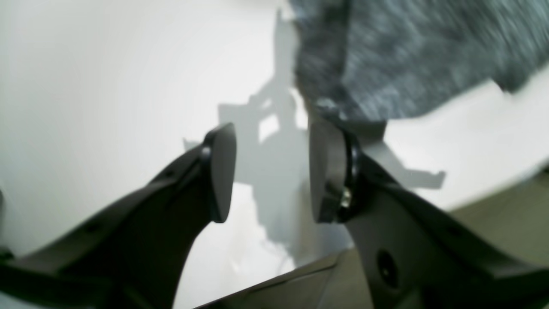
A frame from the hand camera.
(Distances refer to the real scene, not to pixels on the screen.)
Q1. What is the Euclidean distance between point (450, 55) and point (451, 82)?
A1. 0.013 m

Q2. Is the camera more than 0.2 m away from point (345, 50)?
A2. no

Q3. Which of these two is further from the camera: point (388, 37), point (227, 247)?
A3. point (227, 247)

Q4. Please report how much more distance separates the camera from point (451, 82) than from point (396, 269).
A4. 0.046 m

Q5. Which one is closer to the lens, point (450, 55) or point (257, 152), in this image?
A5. point (450, 55)

